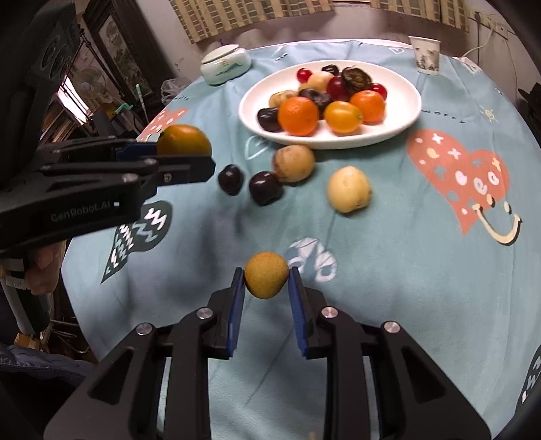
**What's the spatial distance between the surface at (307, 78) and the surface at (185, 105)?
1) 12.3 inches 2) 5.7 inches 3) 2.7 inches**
1

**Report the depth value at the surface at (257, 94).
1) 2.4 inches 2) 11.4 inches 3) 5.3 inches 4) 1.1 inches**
2

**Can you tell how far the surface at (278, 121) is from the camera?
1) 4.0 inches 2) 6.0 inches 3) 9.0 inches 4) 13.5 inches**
3

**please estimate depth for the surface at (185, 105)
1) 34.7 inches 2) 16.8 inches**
2

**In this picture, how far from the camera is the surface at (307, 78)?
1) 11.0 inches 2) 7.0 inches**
1

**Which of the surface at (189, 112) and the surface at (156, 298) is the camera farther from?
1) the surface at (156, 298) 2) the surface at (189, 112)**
2

